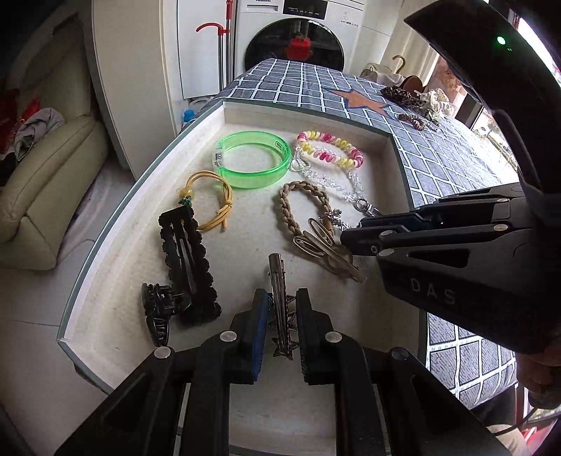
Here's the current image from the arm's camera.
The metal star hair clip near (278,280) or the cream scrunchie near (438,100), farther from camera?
The cream scrunchie, it's more distant.

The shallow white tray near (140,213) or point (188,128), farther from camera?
Point (188,128), it's more distant.

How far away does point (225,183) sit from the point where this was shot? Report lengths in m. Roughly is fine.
Its depth is about 0.17 m.

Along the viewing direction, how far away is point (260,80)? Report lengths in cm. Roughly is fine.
34 cm, roughly.

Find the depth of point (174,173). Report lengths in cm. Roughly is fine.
Close to 17 cm.

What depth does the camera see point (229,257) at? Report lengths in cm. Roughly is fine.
That's 14 cm.

